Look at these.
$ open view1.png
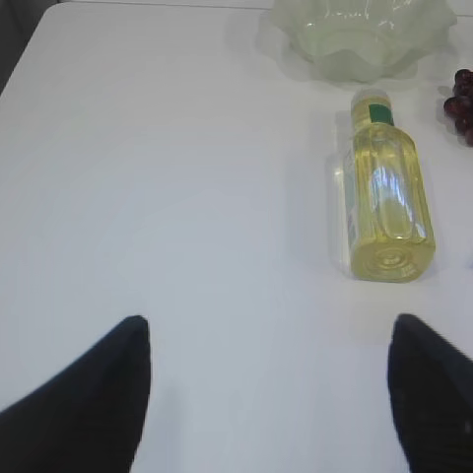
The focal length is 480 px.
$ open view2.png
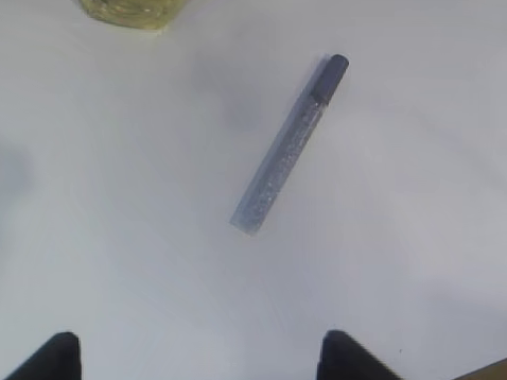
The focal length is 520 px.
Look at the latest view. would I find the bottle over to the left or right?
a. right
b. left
b.
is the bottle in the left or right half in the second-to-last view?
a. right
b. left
a.
